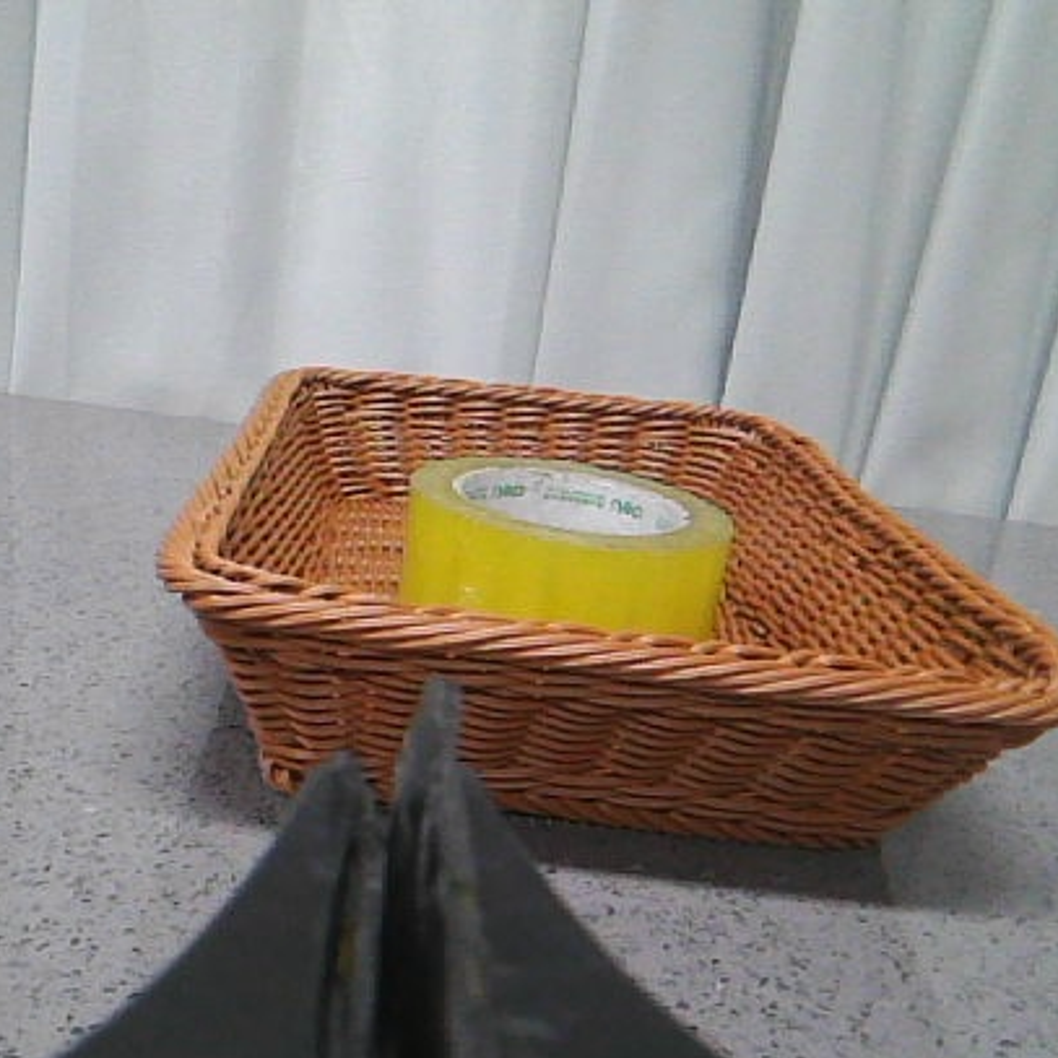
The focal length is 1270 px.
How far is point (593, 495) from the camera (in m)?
0.47
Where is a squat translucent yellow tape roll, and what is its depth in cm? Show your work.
Position in the image: (526, 539)
Opposite edges: (408, 522), (725, 564)
Span in the image = √((725 − 408)² + (564 − 522)²) = 320 px
Real span ≈ 10.4 cm
Depth = focal length × real span ÷ span in the image = 1270 × 10.4 ÷ 320 = 41.3 cm
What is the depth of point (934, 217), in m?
0.74
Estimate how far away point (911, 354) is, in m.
0.77
